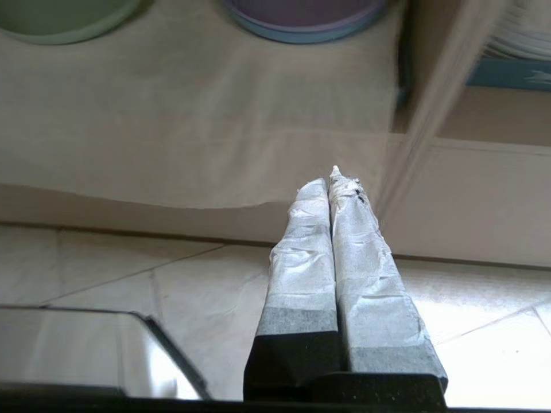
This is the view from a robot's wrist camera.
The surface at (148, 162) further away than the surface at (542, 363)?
nope
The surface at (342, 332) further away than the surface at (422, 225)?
nope
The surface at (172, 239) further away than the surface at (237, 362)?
yep
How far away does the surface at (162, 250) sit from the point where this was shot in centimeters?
80.3
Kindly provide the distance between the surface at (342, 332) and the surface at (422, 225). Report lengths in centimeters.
57.9
